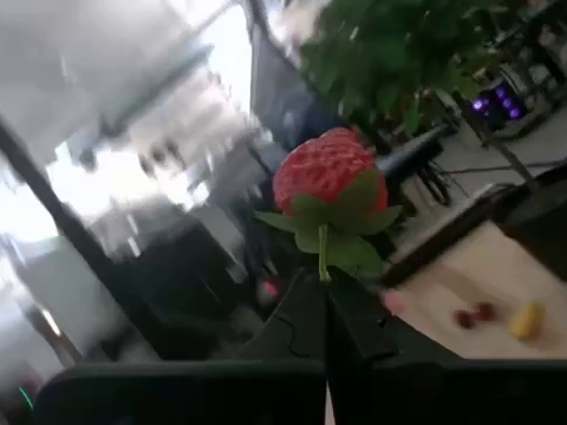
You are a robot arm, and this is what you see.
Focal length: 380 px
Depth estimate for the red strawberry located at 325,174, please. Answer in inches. 4.5
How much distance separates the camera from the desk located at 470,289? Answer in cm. 55.9
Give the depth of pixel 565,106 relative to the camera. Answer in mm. 3934
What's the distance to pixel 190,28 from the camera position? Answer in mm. 3577
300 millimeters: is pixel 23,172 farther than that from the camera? Yes
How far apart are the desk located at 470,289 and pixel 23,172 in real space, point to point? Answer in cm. 81.9
